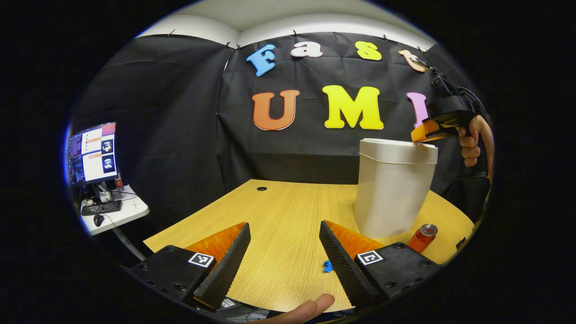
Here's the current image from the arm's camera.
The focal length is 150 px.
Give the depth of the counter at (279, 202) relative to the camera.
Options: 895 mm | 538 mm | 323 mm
538 mm
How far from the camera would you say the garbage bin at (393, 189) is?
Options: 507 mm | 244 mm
244 mm
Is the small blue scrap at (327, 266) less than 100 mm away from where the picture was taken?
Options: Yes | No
No
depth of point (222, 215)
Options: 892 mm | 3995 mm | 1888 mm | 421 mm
421 mm
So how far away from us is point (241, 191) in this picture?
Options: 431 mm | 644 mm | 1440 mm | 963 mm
644 mm
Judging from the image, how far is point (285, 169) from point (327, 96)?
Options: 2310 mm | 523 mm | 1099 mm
523 mm
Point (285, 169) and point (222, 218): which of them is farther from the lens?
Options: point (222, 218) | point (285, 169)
point (285, 169)
